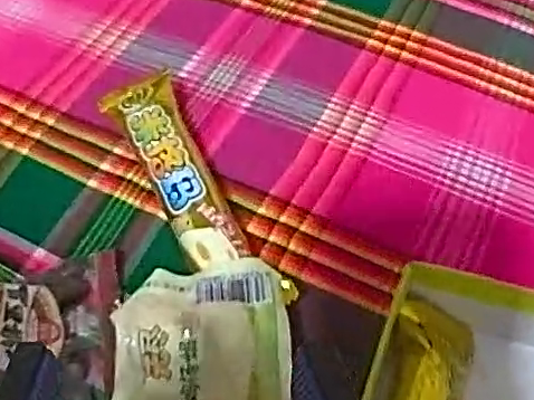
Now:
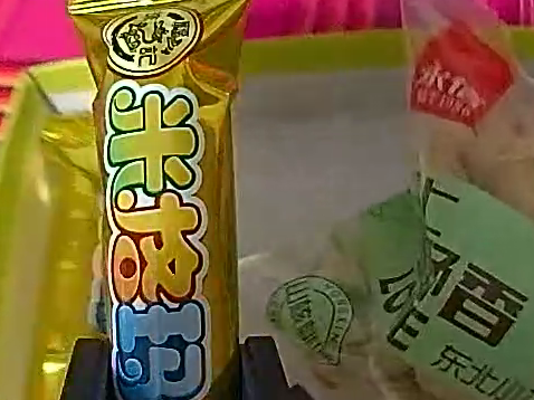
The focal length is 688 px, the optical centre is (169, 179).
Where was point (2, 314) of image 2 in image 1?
out of view
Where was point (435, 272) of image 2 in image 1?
out of view
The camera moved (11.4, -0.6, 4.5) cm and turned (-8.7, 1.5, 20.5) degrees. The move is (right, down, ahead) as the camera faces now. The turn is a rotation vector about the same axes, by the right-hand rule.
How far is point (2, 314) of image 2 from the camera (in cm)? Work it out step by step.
In image 1: out of view, so can't triangulate
Depth ~ 15.6 cm
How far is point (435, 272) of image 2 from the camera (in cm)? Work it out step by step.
In image 1: out of view, so can't triangulate
Depth ~ 11.1 cm
